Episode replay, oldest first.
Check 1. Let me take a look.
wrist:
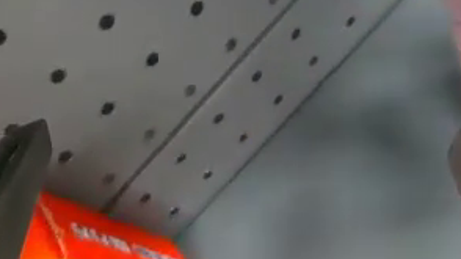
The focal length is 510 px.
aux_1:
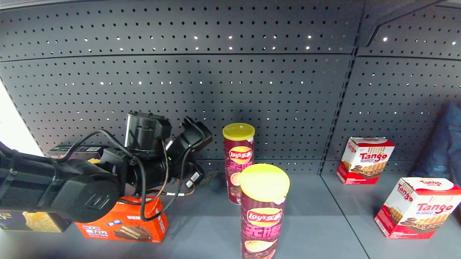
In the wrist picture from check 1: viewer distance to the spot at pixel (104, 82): 18.5 cm.
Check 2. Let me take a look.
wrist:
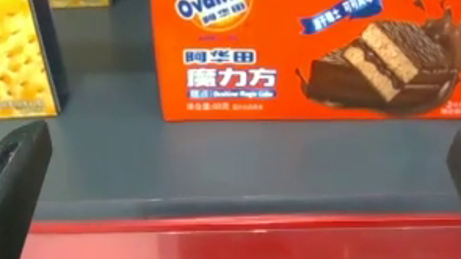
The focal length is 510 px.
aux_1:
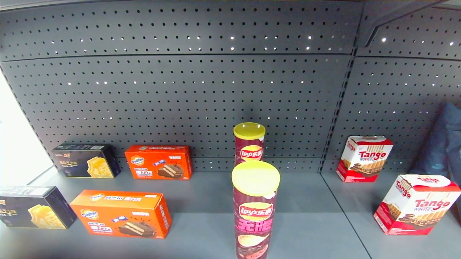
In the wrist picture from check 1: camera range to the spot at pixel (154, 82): 19.8 cm.
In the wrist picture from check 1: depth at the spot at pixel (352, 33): 25.1 cm.
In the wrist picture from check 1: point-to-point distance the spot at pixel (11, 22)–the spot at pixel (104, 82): 4.0 cm.
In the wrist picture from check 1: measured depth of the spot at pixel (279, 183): 24.8 cm.
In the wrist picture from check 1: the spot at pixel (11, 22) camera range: 15.3 cm.
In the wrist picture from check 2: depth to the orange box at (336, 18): 26.3 cm.
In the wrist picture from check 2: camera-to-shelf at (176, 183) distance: 24.7 cm.
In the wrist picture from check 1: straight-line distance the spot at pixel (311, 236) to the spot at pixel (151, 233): 7.7 cm.
